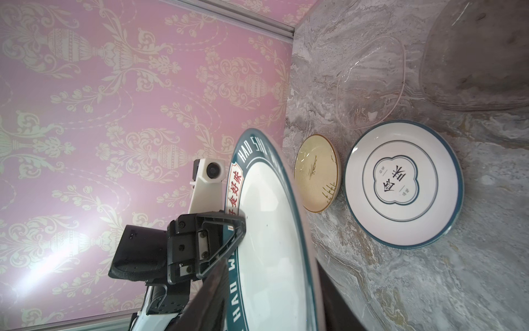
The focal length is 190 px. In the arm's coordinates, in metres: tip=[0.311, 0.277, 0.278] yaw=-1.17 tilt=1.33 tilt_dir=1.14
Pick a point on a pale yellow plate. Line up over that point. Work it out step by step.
Pale yellow plate: at (316, 173)
Going straight down, the gripper lands at: (518, 247)
Offset right in the picture ≈ -0.295 m
Offset up in the picture ≈ 0.148 m
Picture right, in the arm's axes = (cos(yaw), sin(yaw)) = (cos(-1.17), sin(-1.17)) = (0.390, -0.921)
Picture up, in the arm's axes = (-sin(yaw), cos(yaw)) = (0.921, 0.390)
Move = offset right · picture right + offset up · picture up = -0.295 · (0.390, -0.921) + 0.148 · (0.921, 0.390) = (0.021, 0.329) m
Target = tip + move = (0.311, 0.277) + (0.021, 0.329) = (0.332, 0.606) m
Distance to move = √(0.021² + 0.329²) = 0.330 m
Lined up to begin with (within 0.02 m)? 0.330 ≥ 0.02, so no
